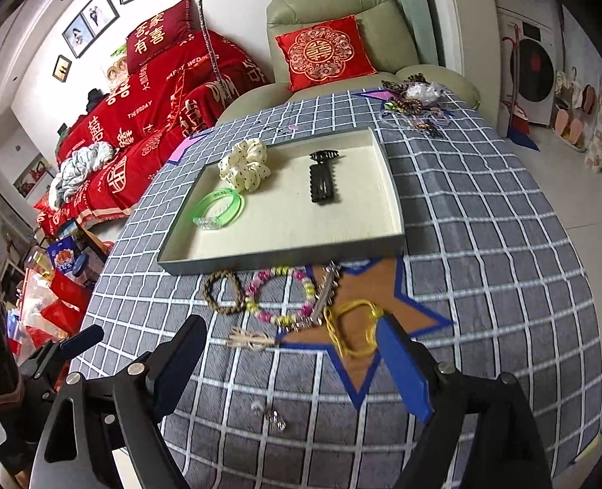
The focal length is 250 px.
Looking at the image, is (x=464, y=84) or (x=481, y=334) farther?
(x=464, y=84)

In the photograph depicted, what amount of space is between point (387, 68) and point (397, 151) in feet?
3.12

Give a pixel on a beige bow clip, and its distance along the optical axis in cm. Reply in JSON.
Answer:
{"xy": [253, 340], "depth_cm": 21.3}

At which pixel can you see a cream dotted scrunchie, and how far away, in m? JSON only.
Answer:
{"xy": [246, 165], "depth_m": 0.338}

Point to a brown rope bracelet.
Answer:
(222,292)

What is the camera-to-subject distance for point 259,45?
1.30 m

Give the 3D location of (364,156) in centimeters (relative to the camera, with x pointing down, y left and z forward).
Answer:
(-12.6, -9.2, 33.2)

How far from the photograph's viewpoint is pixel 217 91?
950 millimetres

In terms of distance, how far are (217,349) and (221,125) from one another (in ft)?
2.01

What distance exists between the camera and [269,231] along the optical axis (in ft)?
0.96

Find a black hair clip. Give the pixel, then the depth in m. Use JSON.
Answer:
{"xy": [323, 176], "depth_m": 0.314}

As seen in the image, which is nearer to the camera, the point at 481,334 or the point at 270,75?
the point at 481,334

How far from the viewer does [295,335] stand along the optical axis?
209 mm

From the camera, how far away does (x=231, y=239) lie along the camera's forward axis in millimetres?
303

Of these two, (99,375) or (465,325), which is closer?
(465,325)

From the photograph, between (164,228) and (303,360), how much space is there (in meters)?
0.33

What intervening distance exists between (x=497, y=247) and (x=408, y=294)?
0.382 feet

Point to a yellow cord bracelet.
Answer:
[351,329]

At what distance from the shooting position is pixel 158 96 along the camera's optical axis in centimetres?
132.0

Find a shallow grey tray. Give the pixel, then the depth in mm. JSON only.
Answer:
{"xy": [281, 259], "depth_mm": 240}

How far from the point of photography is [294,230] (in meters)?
0.28

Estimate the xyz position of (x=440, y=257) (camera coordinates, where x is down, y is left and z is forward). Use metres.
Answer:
(0.011, -0.135, 0.211)

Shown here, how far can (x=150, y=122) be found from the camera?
1427 millimetres
